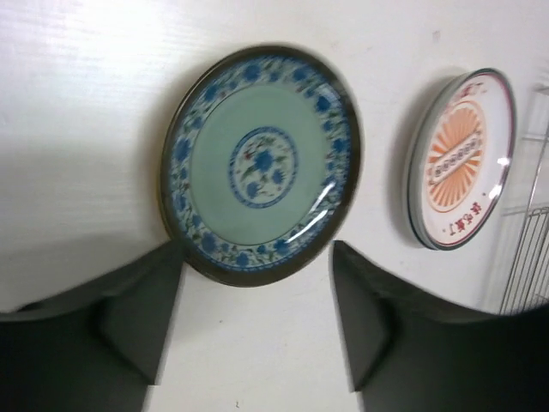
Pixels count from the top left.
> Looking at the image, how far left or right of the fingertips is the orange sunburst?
right 19 cm
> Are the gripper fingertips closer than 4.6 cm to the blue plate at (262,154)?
no
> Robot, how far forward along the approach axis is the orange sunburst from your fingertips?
around 18 cm
